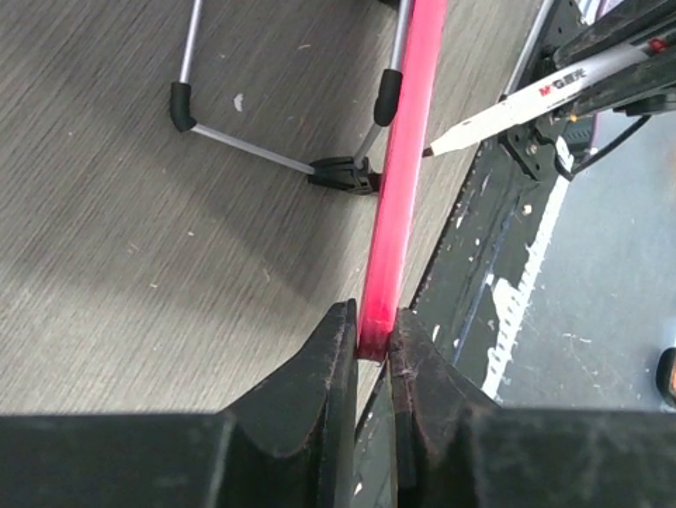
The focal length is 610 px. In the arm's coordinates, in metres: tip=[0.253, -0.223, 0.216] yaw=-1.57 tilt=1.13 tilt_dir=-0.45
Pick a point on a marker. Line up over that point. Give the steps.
Marker: pixel (551, 92)
Where the gripper would land: (92, 304)
Gap right in the image ≈ 0.065 m
Gap up in the image ≈ 0.068 m
Image right, in the arm's axes = (cos(yaw), sin(yaw)) = (cos(-1.57), sin(-1.57)) = (0.001, -1.000)
Image up, in the arm's axes = (-sin(yaw), cos(yaw)) = (1.000, 0.001)
Move = gap right · image right + gap up · image up = 0.065 · (0.001, -1.000) + 0.068 · (1.000, 0.001) = (0.068, -0.065) m
Goal = tip + move = (0.253, -0.223) + (0.068, -0.065) = (0.321, -0.288) m
Distance to move = √(0.068² + (-0.065)²) = 0.094 m
Lined up already (within 0.02 m)? 0.094 ≥ 0.02, so no
